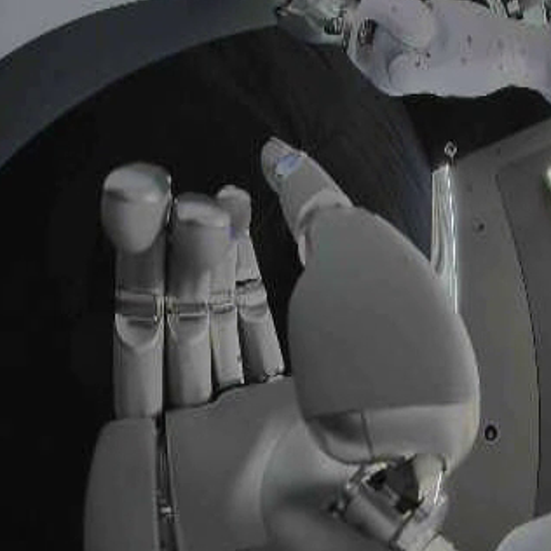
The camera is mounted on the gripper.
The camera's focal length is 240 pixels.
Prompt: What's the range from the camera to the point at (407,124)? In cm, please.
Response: 200 cm.

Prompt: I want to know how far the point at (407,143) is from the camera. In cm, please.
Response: 188 cm.

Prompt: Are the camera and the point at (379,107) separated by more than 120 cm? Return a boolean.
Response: True

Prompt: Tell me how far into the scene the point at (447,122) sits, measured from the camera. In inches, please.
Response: 77 in.

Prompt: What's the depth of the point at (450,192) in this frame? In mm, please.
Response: 1963 mm.

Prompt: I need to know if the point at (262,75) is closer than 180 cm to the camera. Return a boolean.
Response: True

